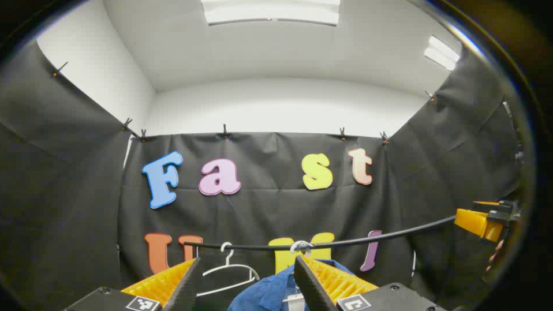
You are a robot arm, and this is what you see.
### camera to the black rail at (371, 239) distance pls
1.2 feet

### How far back from the lens is the spot at pixel (197, 115)?
6.3 feet

### Could you work out the distance between the black rail at (371, 239) and the spot at pixel (248, 52)?
7.8 feet

### Please report the distance between the lens and the spot at pixel (251, 259).
2.3 feet

### closest to cam between the spot at pixel (261, 62) and the spot at pixel (131, 102)?
The spot at pixel (131, 102)

### Can you tell how far the spot at pixel (395, 196) is from the camera?
3.0 feet

### Depth reading at the spot at pixel (248, 52)?
6.4 feet

